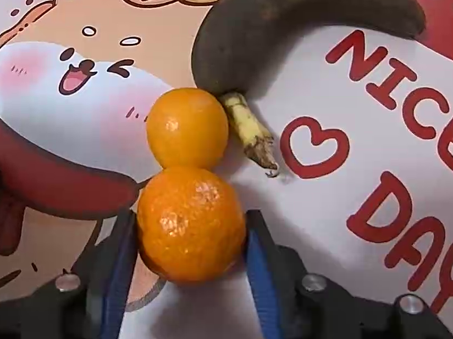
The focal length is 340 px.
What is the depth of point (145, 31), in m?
0.184
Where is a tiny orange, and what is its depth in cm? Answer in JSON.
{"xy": [189, 213], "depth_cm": 9.9}
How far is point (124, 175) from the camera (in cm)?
14.8
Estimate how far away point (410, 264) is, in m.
0.108
